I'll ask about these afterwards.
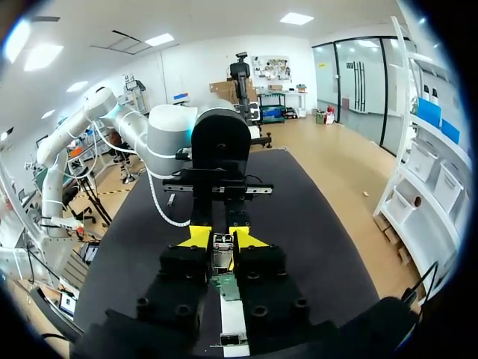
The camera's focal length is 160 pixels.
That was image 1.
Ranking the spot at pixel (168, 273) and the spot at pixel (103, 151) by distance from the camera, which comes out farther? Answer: The spot at pixel (103, 151).
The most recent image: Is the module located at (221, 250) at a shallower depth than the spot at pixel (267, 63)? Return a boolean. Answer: True
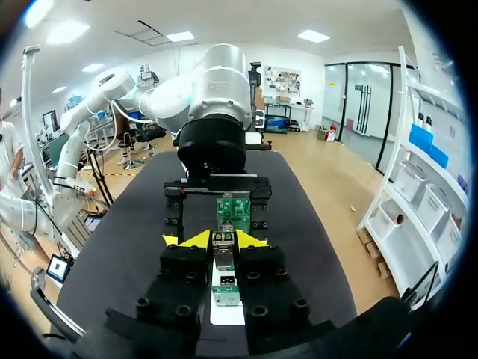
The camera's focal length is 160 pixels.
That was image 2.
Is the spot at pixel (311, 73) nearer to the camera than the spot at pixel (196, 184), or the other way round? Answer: The spot at pixel (196, 184).
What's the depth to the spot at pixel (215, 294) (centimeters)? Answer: Approximately 15 cm.
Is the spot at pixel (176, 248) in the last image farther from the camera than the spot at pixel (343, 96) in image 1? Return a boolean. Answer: False
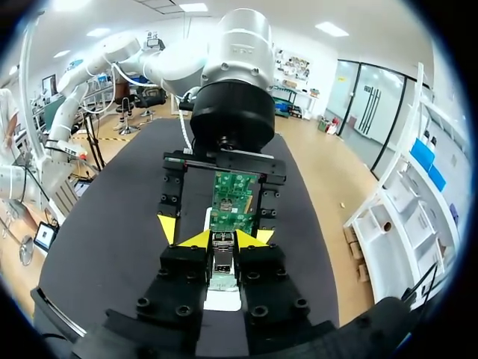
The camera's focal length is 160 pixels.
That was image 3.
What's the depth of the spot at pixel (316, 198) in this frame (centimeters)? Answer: Approximately 149 cm.
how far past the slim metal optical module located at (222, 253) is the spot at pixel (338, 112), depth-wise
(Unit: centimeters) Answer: Approximately 326 cm.
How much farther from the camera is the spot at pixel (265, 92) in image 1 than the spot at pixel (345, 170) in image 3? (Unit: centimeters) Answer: 135 cm.
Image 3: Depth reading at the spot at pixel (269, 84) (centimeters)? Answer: Approximately 16 cm.
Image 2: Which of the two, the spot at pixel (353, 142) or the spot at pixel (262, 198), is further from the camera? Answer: The spot at pixel (353, 142).
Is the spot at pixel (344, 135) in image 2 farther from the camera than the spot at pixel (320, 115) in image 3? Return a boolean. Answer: False
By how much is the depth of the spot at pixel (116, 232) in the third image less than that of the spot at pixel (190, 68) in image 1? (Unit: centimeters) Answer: 287 cm.
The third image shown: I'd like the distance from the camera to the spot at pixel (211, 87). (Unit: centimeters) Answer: Approximately 10 cm.
